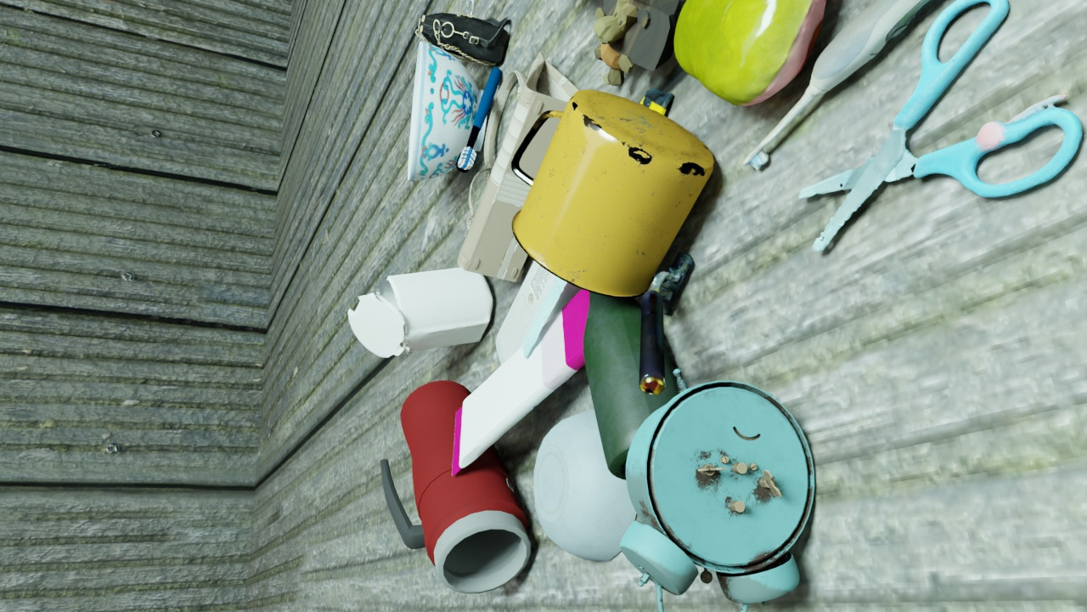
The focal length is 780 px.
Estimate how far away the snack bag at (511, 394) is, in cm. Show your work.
Edge pixels: (589, 292), (452, 475)
Actual span parallel to the image plane: about 17.8 cm
Span in pixels = sqrt((589 - 452)^2 + (475 - 292)^2) = 229 px
Distance from the camera = focal length * actual span / span in pixels = 780 * 17.8 / 229 = 60.6 cm
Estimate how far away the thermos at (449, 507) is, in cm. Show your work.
Edge pixels: (407, 397), (498, 587)
Actual span parallel to the image plane: about 18.7 cm
Span in pixels = sqrt((498 - 407)^2 + (587 - 397)^2) = 211 px
Distance from the camera = focal length * actual span / span in pixels = 780 * 18.7 / 211 = 69.1 cm
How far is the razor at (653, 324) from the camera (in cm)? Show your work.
Edge pixels: (680, 253), (645, 393)
Actual span parallel to the image plane: about 8.1 cm
Span in pixels = sqrt((680 - 645)^2 + (393 - 253)^2) = 144 px
Distance from the camera = focal length * actual span / span in pixels = 780 * 8.1 / 144 = 43.9 cm
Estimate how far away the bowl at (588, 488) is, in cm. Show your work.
Edge pixels: (551, 428), (610, 560)
Actual span parallel to the image plane: about 10.2 cm
Span in pixels = sqrt((610 - 551)^2 + (560 - 428)^2) = 145 px
Distance from the camera = focal length * actual span / span in pixels = 780 * 10.2 / 145 = 54.9 cm
